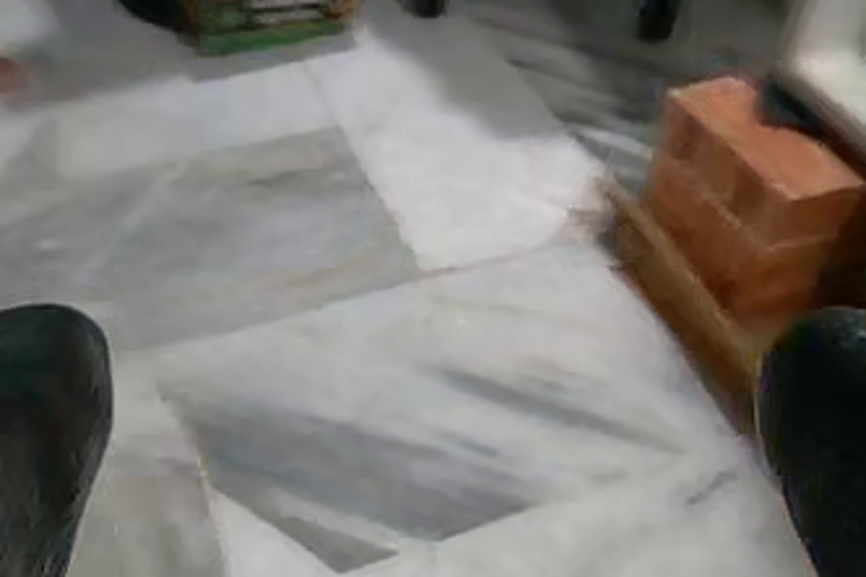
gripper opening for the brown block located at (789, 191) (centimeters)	8.8
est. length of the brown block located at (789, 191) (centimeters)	20.9
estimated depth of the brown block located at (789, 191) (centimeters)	96.4
